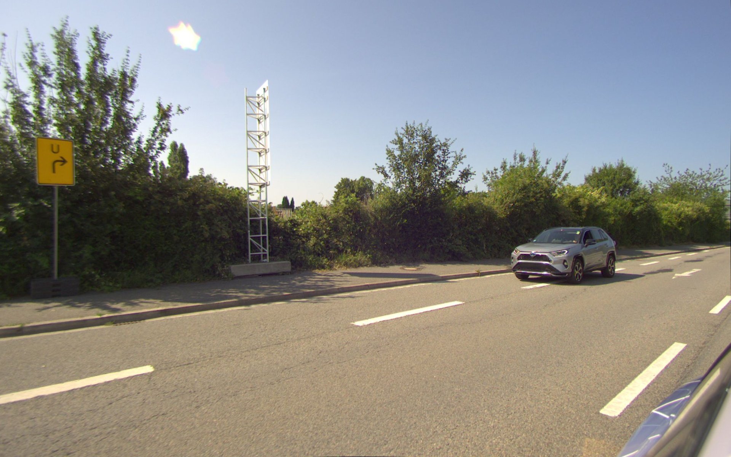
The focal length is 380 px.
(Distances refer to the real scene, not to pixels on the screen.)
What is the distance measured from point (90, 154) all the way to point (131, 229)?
196 cm

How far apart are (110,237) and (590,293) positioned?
1171 cm

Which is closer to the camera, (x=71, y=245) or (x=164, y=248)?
(x=71, y=245)

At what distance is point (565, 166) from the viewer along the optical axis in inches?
823

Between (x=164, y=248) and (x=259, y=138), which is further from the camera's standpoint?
(x=259, y=138)

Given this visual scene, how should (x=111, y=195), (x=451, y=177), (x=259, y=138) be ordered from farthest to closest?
(x=451, y=177) > (x=259, y=138) > (x=111, y=195)

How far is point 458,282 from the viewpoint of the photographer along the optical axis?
11245 mm

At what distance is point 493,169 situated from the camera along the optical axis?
22768mm

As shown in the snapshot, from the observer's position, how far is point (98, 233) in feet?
28.2

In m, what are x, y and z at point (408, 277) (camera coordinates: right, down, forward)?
(1.42, 1.54, 11.27)

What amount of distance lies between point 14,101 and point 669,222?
143ft

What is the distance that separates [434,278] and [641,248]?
23820 mm

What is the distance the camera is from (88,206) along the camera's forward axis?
8.41m

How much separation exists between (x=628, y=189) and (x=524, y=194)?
1659 cm

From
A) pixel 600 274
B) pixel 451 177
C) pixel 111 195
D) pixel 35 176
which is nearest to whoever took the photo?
pixel 35 176

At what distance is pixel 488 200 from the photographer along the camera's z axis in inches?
751

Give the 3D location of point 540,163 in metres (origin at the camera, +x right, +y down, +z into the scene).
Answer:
(10.27, -3.35, 21.59)

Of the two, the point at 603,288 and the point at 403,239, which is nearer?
the point at 603,288

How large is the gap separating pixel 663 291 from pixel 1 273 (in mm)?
14726

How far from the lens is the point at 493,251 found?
17762 mm

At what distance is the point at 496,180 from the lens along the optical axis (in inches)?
877

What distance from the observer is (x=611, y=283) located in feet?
35.3

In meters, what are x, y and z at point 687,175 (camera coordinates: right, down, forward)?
(40.44, -5.78, 46.71)
